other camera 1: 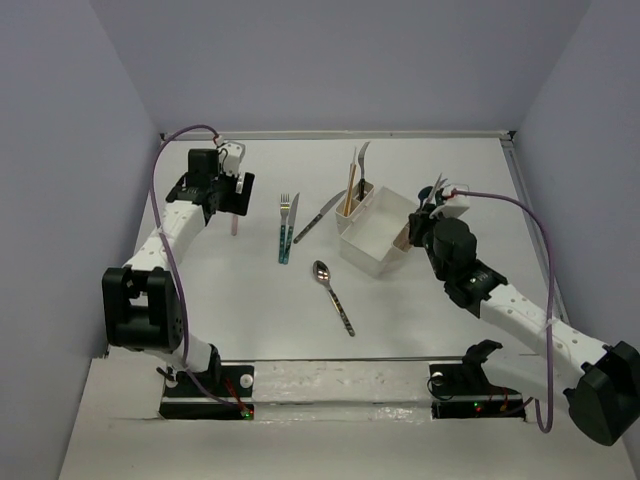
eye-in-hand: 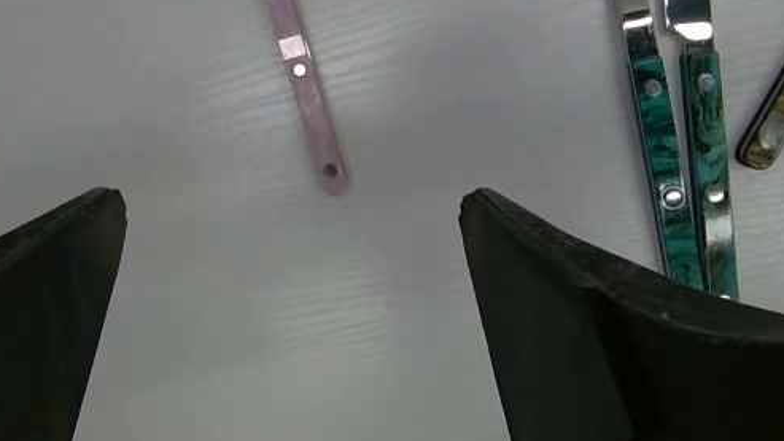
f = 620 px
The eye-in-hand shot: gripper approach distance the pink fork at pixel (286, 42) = 12.2 cm
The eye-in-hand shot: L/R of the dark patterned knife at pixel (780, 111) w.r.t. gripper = Right
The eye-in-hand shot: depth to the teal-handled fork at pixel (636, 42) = 25.0 cm
